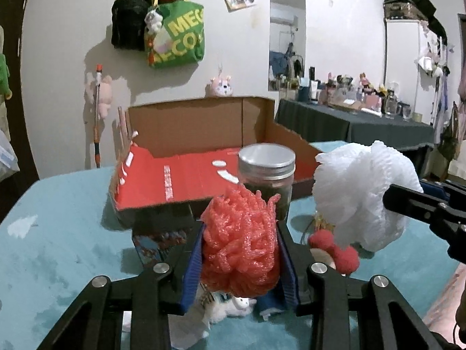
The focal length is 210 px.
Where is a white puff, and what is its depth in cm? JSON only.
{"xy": [361, 194], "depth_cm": 12.1}
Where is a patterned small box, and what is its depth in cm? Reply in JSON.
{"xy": [158, 246], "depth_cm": 19.3}
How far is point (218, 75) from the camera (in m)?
1.220
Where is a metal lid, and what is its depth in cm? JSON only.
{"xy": [266, 174], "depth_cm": 18.5}
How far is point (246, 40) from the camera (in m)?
1.166
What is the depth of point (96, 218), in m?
0.288
